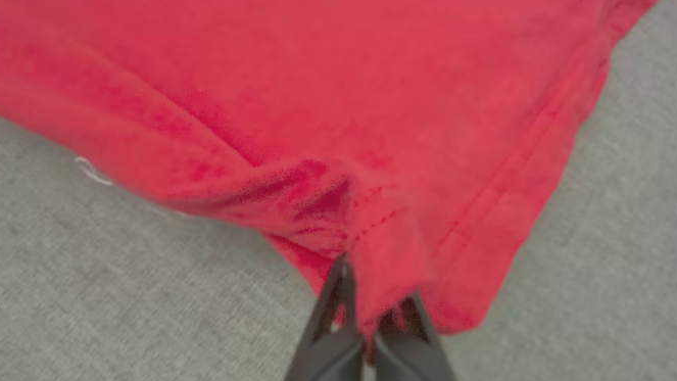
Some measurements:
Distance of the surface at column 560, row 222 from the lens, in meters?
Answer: That's 0.173 m.
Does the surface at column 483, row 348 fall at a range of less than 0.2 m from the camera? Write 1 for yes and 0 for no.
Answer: 1
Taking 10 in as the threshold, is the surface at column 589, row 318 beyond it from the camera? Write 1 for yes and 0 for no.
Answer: 0
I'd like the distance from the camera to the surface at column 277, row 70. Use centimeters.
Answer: Around 18.1 cm.
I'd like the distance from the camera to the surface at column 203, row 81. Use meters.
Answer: 0.176 m, roughly.
